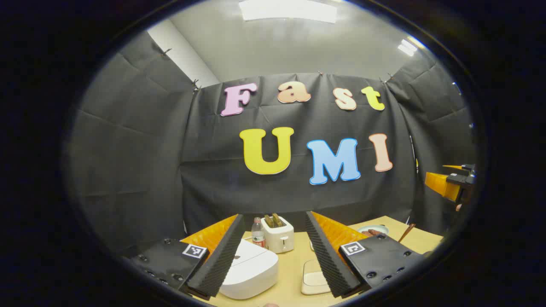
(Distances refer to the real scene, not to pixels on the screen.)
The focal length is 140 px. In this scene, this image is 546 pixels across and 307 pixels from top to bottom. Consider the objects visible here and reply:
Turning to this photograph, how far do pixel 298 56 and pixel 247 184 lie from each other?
8.176 ft

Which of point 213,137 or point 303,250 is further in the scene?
point 213,137

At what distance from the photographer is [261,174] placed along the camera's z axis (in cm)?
85.6

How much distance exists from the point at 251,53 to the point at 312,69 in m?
1.230

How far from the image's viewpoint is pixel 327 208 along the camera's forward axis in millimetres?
763

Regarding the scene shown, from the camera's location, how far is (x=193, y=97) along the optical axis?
1131mm

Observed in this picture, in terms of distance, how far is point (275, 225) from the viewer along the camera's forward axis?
2.040 ft

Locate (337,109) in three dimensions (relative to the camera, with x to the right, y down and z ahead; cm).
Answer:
(47.4, -37.6, 87.2)

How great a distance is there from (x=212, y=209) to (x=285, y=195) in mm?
535

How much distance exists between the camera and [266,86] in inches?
40.88

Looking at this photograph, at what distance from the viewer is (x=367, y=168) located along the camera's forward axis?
0.764 m

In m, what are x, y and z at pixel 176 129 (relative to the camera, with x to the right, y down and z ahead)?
(-0.816, -0.239, 0.922)

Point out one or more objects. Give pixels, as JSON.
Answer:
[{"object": "table", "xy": [294, 264]}]

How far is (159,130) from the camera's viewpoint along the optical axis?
72.7 centimetres

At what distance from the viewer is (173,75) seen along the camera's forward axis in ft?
2.493

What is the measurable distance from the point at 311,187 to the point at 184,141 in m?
1.094

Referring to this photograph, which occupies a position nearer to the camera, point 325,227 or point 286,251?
point 325,227

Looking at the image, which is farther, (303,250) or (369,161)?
(369,161)
